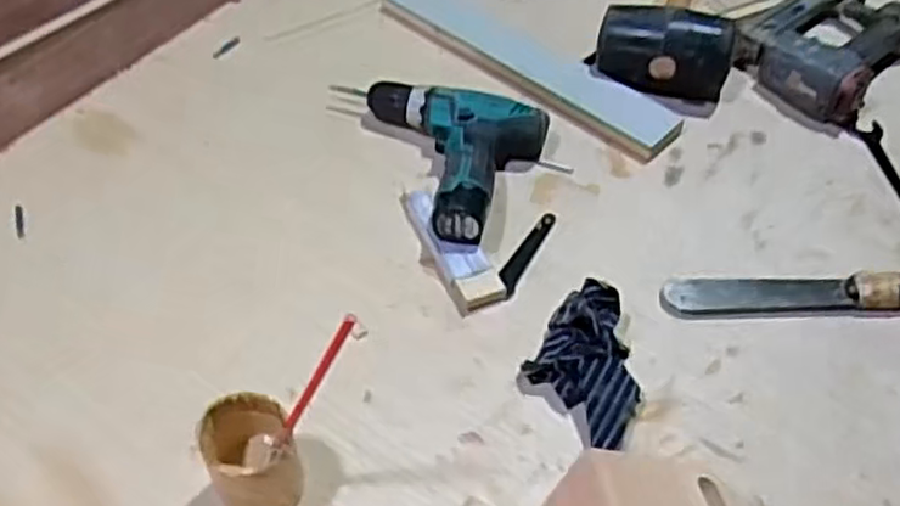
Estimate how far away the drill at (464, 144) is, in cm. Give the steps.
Edge pixels: (373, 115), (548, 115)
Actual size ≈ 16.8 cm
Apparent size = 548 − 373 = 175 px
Focal length ≈ 860 px
Depth = focal length × actual size ÷ apparent size = 860 × 16.8 ÷ 175 = 82.6 cm
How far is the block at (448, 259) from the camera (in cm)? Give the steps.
Edge pixels: (416, 190), (486, 307)
Actual size ≈ 12.6 cm
Apparent size = √((486 − 416)² + (307 − 190)²) = 136 px
Depth = focal length × actual size ÷ apparent size = 860 × 12.6 ÷ 136 = 79.7 cm
